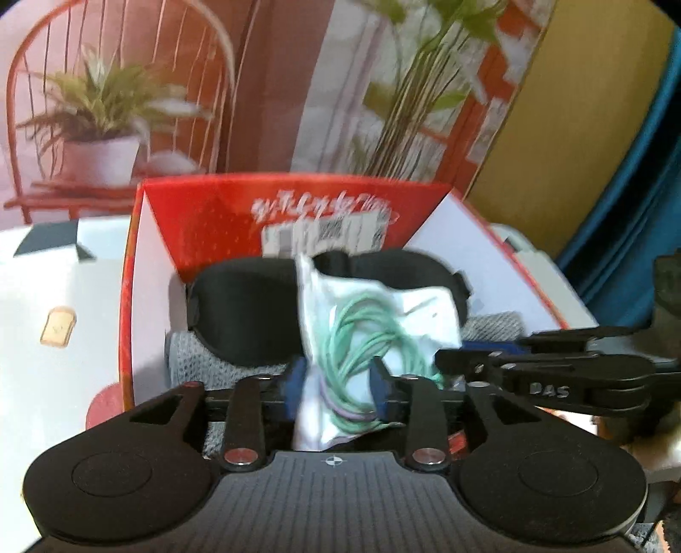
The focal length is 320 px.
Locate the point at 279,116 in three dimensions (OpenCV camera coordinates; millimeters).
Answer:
(-84, -254, 429)

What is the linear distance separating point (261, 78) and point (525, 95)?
48.8cm

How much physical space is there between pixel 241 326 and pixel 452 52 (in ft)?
1.68

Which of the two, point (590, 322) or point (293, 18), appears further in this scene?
point (590, 322)

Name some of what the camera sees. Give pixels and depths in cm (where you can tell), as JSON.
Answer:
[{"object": "grey knitted cloth", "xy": [191, 357]}, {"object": "clear plastic bag", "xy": [362, 314]}, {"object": "blue curtain", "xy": [629, 169]}, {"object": "toast sticker", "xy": [59, 326]}, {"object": "red box", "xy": [141, 297], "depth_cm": 15.1}, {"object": "black eye mask", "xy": [247, 310], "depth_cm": 19.2}]

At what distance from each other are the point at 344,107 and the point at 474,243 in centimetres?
31.0

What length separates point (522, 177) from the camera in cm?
56.7

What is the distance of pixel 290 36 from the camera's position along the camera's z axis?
33.3 cm

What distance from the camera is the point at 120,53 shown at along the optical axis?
0.869ft

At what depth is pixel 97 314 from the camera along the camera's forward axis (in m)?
0.24

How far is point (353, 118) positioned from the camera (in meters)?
0.46

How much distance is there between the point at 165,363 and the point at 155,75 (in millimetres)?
396

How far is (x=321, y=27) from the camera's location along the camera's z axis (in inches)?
13.07

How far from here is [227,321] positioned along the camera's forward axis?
7.29 inches

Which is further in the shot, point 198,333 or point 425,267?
point 425,267

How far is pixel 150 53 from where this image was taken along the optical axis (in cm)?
28.5

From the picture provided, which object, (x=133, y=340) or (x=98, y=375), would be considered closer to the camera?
(x=133, y=340)

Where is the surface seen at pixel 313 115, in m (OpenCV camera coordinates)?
(-0.034, -0.262, 0.443)
